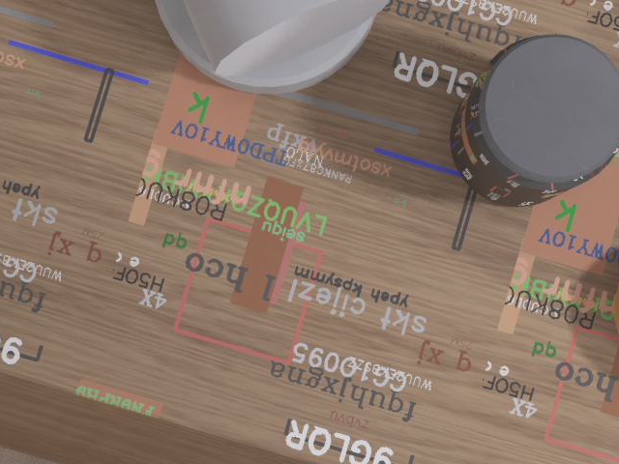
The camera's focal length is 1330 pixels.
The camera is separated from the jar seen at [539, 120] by 69.4 cm.
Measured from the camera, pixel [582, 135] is 69.4 cm away.
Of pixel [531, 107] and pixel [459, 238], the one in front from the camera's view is pixel [531, 107].
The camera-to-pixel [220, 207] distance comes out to 83.2 cm.
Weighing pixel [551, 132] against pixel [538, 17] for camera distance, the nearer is pixel [551, 132].
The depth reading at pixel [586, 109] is 69.4 cm.
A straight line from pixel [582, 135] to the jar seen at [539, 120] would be 2.4 cm long.
